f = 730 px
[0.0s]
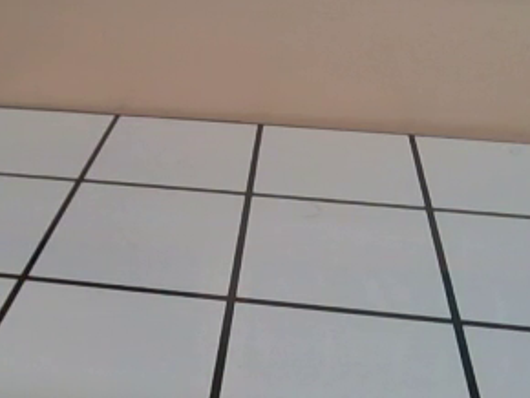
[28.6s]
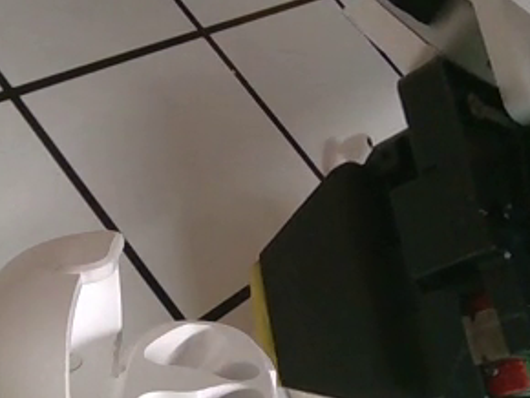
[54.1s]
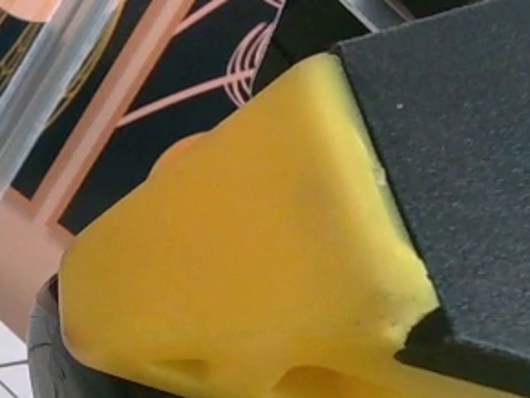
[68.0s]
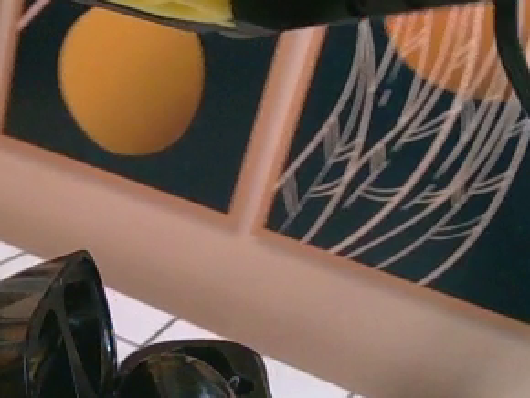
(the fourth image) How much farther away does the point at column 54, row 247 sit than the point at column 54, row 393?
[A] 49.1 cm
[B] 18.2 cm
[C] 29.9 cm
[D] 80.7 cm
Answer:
[D] 80.7 cm
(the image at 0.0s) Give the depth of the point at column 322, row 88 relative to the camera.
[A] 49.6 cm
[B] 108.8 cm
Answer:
[A] 49.6 cm
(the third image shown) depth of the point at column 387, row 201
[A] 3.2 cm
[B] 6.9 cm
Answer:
[B] 6.9 cm
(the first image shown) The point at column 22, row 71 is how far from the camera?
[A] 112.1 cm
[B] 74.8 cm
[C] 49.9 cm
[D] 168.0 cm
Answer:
[C] 49.9 cm
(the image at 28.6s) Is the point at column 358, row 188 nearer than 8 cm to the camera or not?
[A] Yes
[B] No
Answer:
[B] No
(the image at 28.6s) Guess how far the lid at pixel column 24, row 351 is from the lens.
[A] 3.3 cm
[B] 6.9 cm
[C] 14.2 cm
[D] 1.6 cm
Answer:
[B] 6.9 cm
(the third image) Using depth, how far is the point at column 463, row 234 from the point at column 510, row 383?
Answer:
1.4 cm
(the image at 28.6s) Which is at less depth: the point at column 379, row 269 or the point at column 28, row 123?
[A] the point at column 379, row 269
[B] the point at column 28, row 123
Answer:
[A] the point at column 379, row 269
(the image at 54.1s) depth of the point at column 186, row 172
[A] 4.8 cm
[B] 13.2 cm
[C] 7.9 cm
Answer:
[C] 7.9 cm
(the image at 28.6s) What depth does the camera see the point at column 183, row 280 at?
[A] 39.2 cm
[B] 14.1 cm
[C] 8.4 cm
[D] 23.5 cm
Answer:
[D] 23.5 cm
